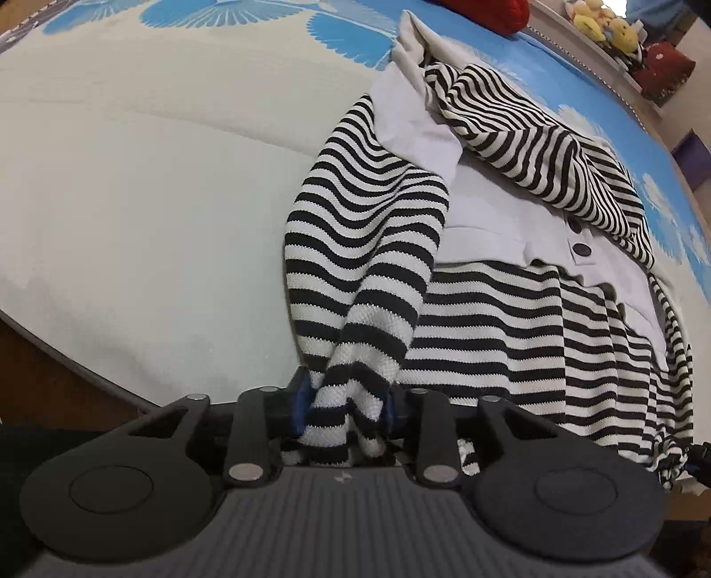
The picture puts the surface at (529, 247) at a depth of 24.3cm.
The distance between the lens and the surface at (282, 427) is 9.6cm.
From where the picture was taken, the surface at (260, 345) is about 18.0cm away.
